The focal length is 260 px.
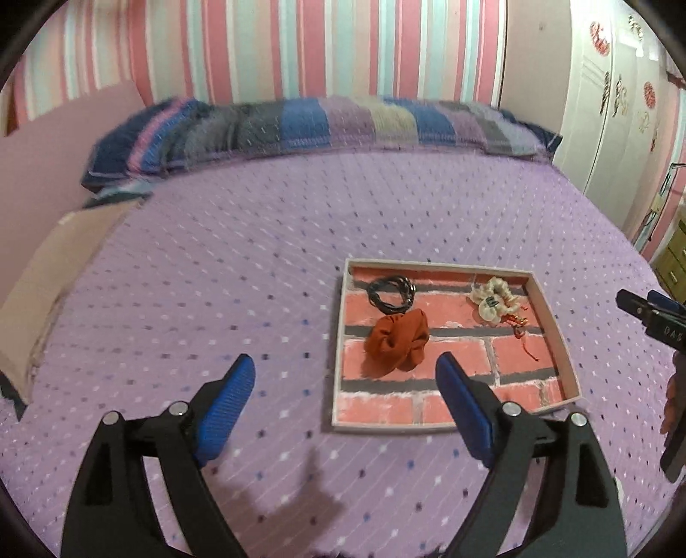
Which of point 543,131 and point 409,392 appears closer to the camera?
point 409,392

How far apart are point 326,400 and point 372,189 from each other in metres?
0.513

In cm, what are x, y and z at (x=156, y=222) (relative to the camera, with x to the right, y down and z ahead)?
(-50.2, -16.0, 56.8)

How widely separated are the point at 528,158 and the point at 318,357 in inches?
50.29

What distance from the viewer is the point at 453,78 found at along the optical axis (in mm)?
1140

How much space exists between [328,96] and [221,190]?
95.2 centimetres

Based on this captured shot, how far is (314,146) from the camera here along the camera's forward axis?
0.823m

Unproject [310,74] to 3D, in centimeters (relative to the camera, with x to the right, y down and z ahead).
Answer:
(-18.0, -113.5, 112.0)

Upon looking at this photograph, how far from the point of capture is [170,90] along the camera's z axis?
1004 millimetres

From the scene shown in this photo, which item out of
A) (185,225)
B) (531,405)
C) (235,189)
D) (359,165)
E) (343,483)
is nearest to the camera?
(343,483)

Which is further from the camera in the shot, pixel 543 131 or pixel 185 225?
pixel 543 131

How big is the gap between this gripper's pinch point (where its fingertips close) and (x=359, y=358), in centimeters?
19.8

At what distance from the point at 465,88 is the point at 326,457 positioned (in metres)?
1.846

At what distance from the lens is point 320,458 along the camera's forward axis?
0.767 ft

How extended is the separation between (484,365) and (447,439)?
115mm

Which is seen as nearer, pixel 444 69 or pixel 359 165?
pixel 359 165

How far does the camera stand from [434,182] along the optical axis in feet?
2.208

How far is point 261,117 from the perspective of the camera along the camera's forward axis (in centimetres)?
83.1

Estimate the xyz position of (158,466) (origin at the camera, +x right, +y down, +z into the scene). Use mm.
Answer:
(-219, 219, 196)

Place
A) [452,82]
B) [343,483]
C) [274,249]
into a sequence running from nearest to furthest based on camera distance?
[343,483] → [274,249] → [452,82]

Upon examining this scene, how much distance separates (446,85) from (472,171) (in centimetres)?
93.6

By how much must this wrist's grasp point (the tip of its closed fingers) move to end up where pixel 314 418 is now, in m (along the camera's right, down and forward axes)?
(-0.032, 0.118, 0.137)

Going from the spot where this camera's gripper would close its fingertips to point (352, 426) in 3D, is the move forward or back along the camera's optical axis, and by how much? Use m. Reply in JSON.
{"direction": "forward", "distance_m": 0.101}

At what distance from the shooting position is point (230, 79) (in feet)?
3.470

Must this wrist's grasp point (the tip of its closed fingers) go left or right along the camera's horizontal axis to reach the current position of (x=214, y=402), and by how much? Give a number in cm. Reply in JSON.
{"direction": "left", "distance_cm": 4.4}

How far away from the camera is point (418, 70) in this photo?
44.06 inches

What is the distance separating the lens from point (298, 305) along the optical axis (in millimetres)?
381
